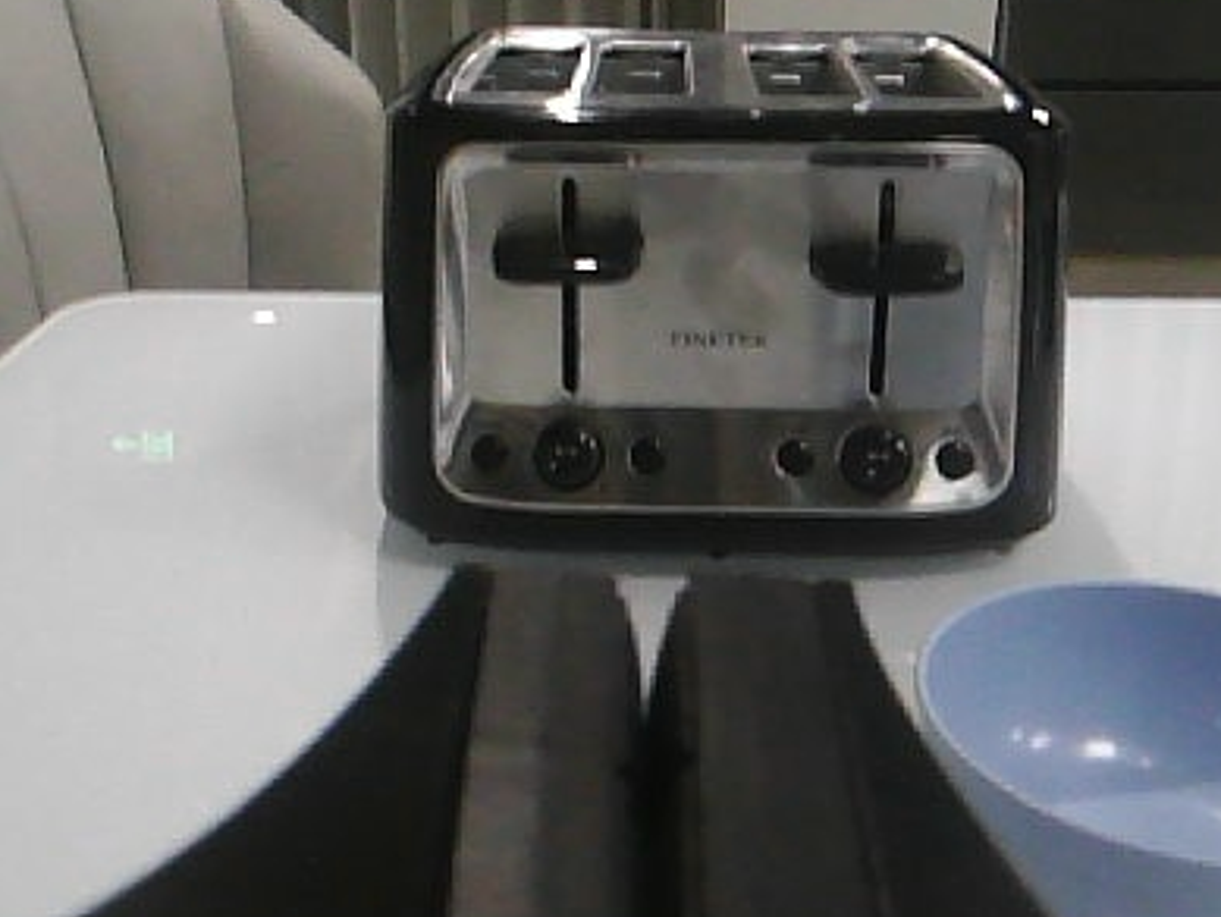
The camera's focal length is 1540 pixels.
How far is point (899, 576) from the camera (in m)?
0.59
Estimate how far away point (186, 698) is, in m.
0.50
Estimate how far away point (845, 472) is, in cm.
57.3
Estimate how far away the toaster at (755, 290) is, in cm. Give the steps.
Actual span ≈ 24.9 cm
Edge pixels: (383, 284), (1060, 296)
Apparent span = √((1060 − 383)² + (296 − 284)²) = 677 px
Distance = focal length × actual span / apparent span = 1540 × 24.9 / 677 = 56.6 cm
